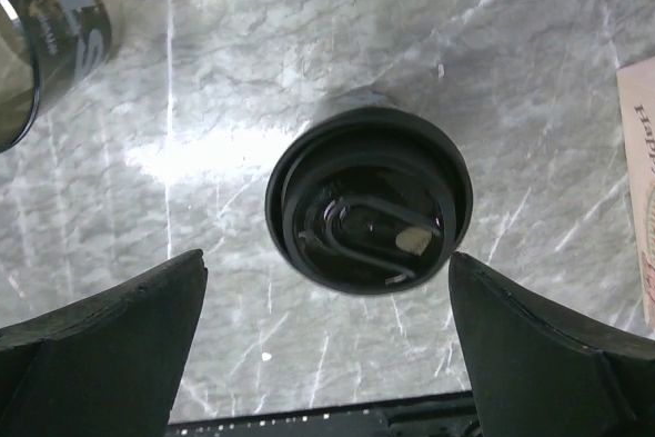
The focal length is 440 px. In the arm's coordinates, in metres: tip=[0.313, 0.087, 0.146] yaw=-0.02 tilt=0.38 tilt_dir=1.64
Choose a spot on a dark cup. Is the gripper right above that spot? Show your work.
Dark cup: at (44, 36)
Going straight down, the gripper lands at: (330, 218)
Offset right in the picture ≈ -0.113 m
Offset up in the picture ≈ 0.067 m
Picture right, in the arm's axes = (cos(yaw), sin(yaw)) = (cos(-0.02), sin(-0.02)) = (1.000, -0.020)
Picture up, in the arm's axes = (-sin(yaw), cos(yaw)) = (0.020, 1.000)
Move = offset right × picture right + offset up × picture up = -0.113 × (1.000, -0.020) + 0.067 × (0.020, 1.000) = (-0.112, 0.069) m
Goal = tip + move = (0.313, 0.087) + (-0.112, 0.069) = (0.201, 0.156) m
Distance to move = √((-0.112)² + 0.069²) = 0.132 m
Lined up (within 0.02 m)? 0.132 ≥ 0.02, so no
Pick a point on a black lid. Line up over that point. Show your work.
Black lid: at (370, 195)
Going straight down, the gripper lands at: (330, 218)
Offset right in the picture ≈ 0.016 m
Offset up in the picture ≈ 0.010 m
Picture right, in the arm's axes = (cos(yaw), sin(yaw)) = (cos(-0.02), sin(-0.02)) = (1.000, -0.020)
Picture up, in the arm's axes = (-sin(yaw), cos(yaw)) = (0.020, 1.000)
Move = offset right × picture right + offset up × picture up = 0.016 × (1.000, -0.020) + 0.010 × (0.020, 1.000) = (0.016, 0.010) m
Goal = tip + move = (0.313, 0.087) + (0.016, 0.010) = (0.329, 0.097) m
Distance to move = √(0.016² + 0.010²) = 0.019 m
Lined up before the move (within 0.02 m)? 0.019 < 0.02, so yes
